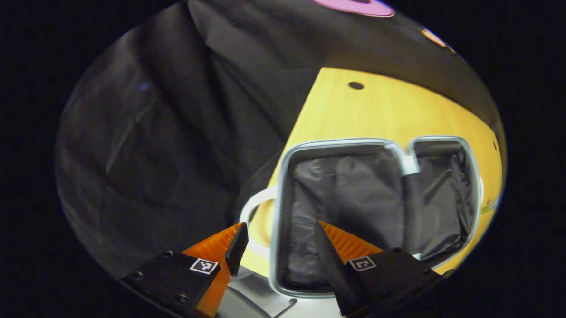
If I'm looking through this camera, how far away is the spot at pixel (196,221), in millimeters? 587 millimeters
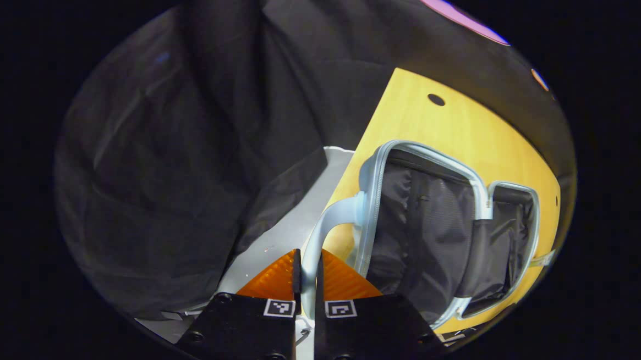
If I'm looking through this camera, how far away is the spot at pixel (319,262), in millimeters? 116 millimeters
